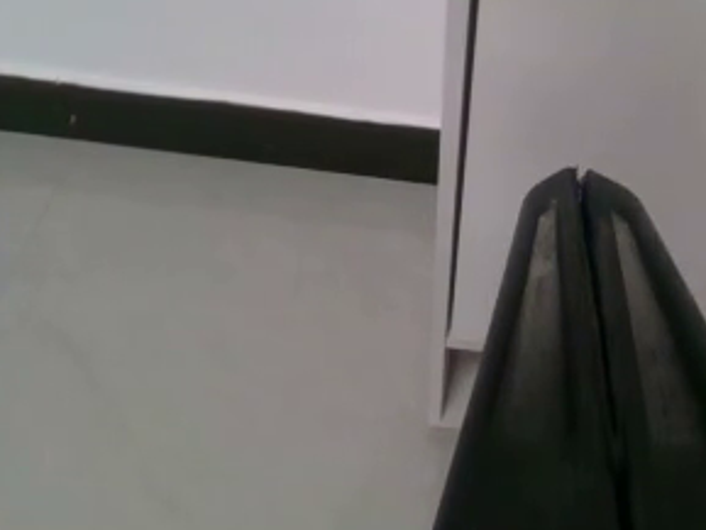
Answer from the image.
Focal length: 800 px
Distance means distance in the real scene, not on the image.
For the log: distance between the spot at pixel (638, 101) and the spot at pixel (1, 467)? Close to 449 millimeters.
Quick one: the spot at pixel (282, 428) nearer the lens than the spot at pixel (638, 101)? no
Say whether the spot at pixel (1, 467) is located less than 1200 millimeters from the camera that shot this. yes
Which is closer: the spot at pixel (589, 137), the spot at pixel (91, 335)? The spot at pixel (589, 137) is closest.
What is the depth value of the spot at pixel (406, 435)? The spot at pixel (406, 435) sits about 532 millimeters away.
